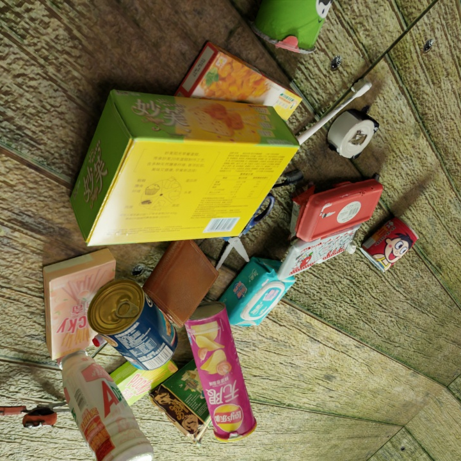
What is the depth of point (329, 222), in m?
0.918
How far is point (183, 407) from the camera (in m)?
0.962
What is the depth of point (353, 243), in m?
1.028
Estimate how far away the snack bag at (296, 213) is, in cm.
90.4
